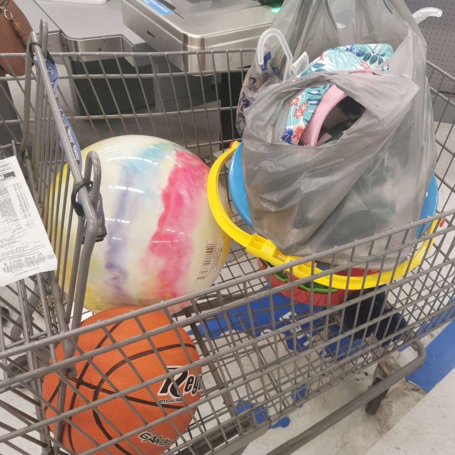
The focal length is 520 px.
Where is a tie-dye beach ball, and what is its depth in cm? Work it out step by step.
Location: (151, 225)
Opposite edges: (148, 304), (153, 138)
Apparent size = √((153 − 148)² + (304 − 138)²) = 166 px
Actual size ≈ 23.5 cm
Depth = focal length × actual size / apparent size = 520 × 23.5 / 166 = 73.6 cm
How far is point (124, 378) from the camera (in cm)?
62.6
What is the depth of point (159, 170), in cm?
75.4
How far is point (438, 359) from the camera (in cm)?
105.4
